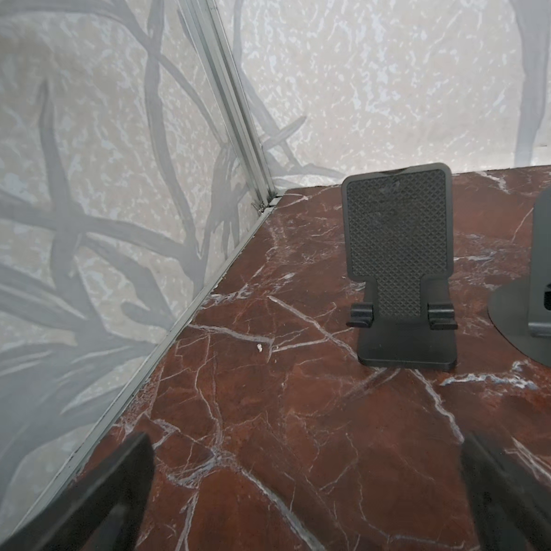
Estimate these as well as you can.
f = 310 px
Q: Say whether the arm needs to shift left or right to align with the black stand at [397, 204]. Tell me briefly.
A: The black stand at [397, 204]? right.
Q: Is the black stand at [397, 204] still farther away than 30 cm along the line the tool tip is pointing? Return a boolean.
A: false
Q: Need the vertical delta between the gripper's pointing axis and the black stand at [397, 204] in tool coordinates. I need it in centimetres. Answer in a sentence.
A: Shift 3.3 cm up to line up.
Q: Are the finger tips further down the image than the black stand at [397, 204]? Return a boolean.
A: True.
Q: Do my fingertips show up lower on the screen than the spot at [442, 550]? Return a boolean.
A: False.
